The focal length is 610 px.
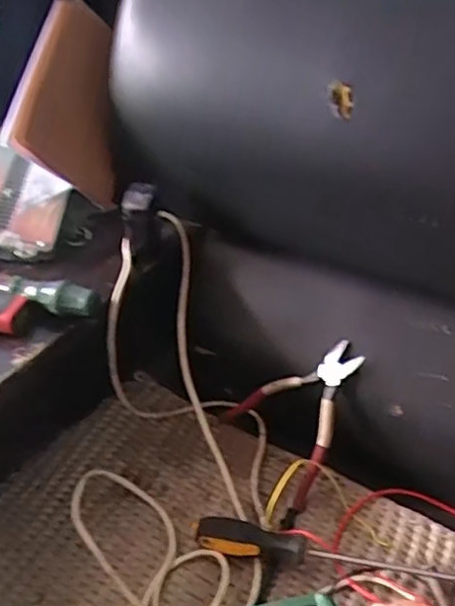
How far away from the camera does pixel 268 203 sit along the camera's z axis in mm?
683

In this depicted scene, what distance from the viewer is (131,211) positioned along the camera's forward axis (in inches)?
25.46

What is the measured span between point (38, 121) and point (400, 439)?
0.513 m

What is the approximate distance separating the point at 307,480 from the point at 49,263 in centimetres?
36.5

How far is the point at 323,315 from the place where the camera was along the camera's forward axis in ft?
2.198

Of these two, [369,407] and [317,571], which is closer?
[317,571]

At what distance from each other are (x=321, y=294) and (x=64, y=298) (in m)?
0.273

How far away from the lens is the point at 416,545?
0.592m

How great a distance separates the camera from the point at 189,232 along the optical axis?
72.6cm

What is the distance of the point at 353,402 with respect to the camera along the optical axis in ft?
2.088

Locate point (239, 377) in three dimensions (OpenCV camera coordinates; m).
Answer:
(0.014, 0.089, 0.722)

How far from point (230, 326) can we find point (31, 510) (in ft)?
0.961

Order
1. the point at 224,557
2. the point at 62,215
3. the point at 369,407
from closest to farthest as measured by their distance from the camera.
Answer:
the point at 224,557, the point at 369,407, the point at 62,215

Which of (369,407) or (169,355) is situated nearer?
(369,407)

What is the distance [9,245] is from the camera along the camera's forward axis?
66.4cm

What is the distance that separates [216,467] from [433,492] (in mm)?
232

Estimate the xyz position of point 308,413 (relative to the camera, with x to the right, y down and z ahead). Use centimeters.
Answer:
(8.9, 12.0, 66.2)

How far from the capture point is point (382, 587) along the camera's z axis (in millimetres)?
550

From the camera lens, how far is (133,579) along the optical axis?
56.9 cm

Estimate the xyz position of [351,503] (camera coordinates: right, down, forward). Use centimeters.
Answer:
(13.1, 21.2, 63.2)

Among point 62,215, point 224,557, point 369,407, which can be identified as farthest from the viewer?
point 62,215

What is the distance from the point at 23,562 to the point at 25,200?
1.306 feet
